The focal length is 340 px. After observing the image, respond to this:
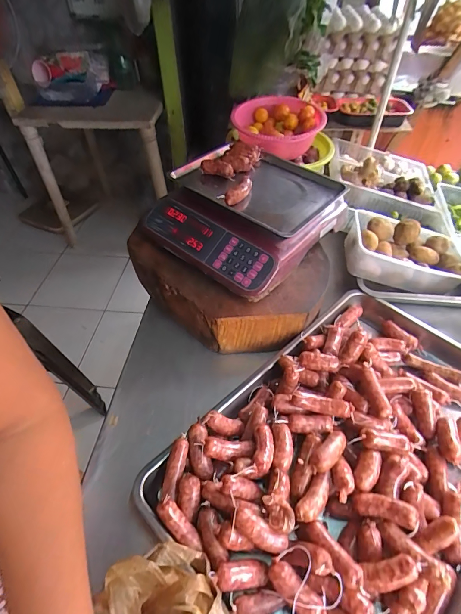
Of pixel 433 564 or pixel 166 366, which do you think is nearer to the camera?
pixel 433 564

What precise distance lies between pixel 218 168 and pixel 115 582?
702 millimetres

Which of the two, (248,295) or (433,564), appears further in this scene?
(248,295)

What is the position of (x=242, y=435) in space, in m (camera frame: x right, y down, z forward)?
(0.020, 0.204, 0.542)

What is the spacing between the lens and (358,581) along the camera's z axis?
15.24 inches

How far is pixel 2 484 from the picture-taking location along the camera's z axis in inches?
11.17

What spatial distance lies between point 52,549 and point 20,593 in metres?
0.03

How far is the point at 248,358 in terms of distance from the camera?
68.3 cm

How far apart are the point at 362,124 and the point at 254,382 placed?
35.35 inches

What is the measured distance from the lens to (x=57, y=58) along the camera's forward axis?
1616 mm

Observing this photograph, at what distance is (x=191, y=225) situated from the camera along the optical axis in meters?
0.71

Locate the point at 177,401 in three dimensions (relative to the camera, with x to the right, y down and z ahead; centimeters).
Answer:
(-9.7, 17.4, 62.4)

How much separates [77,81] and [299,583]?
190.6 centimetres

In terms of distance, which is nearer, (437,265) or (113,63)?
(437,265)

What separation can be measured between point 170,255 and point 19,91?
171.5 cm

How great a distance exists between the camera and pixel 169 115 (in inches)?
57.59

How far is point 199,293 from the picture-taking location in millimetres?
665

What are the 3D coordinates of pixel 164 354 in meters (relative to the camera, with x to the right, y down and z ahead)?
(-0.133, 0.096, 0.690)

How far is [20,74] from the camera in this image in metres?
1.71

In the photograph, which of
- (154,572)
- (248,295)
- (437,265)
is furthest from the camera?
(437,265)

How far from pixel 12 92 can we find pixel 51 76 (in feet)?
1.12

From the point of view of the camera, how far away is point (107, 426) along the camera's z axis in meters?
0.59

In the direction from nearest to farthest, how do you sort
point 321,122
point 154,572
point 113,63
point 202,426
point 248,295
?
point 154,572 → point 202,426 → point 248,295 → point 321,122 → point 113,63
